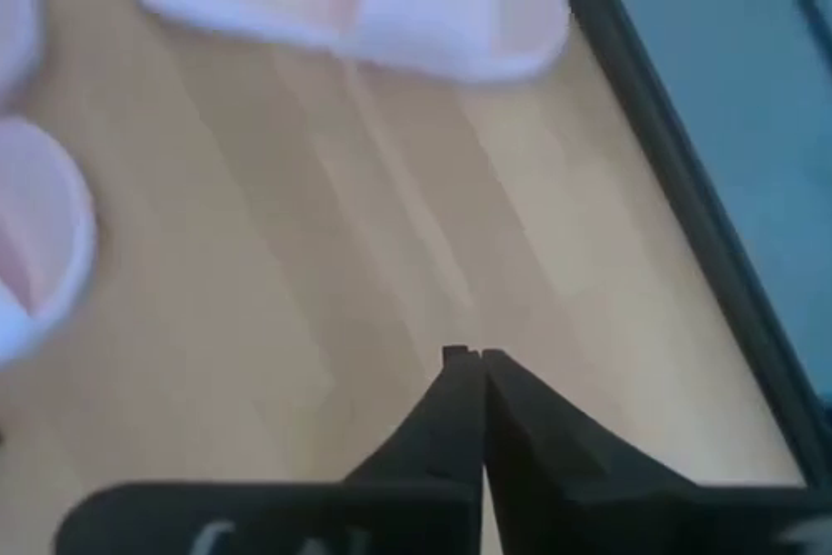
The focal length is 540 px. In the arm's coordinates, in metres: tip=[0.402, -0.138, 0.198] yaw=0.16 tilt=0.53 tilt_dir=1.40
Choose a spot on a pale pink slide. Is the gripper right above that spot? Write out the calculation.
Pale pink slide: at (467, 40)
Spot straight below the gripper: (374, 375)
Error right in the image ≈ 0.045 m
Error up in the image ≈ 0.187 m
Image right, in the arm's axes = (cos(yaw), sin(yaw)) = (cos(0.16), sin(0.16)) = (0.987, 0.159)
Image up, in the arm's axes = (-sin(yaw), cos(yaw)) = (-0.159, 0.987)
Move = error right × image right + error up × image up = 0.045 × (0.987, 0.159) + 0.187 × (-0.159, 0.987) = (0.015, 0.192) m
Target = tip + move = (0.402, -0.138) + (0.015, 0.192) = (0.417, 0.054) m
Length of the move = √(0.015² + 0.192²) = 0.193 m
Lined up (within 0.02 m)? 0.193 ≥ 0.02, so no
